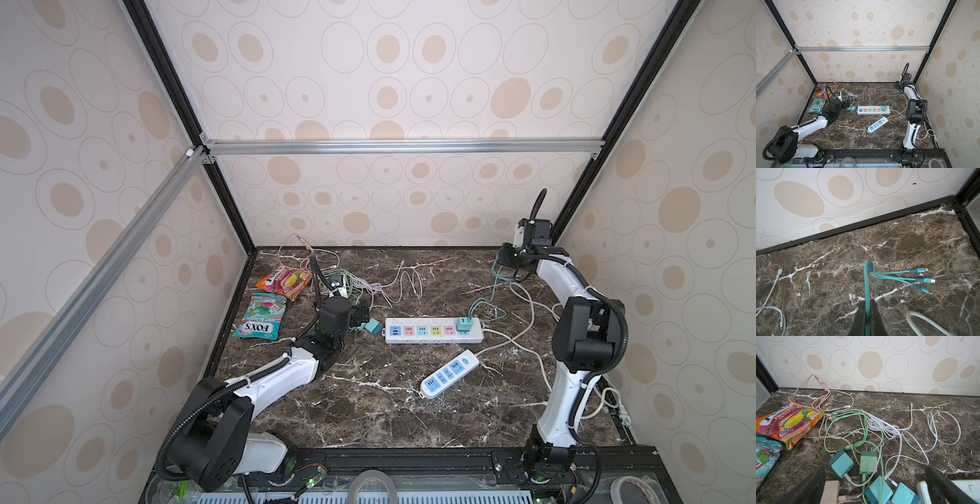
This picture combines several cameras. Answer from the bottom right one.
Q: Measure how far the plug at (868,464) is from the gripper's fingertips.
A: around 15.3 centimeters
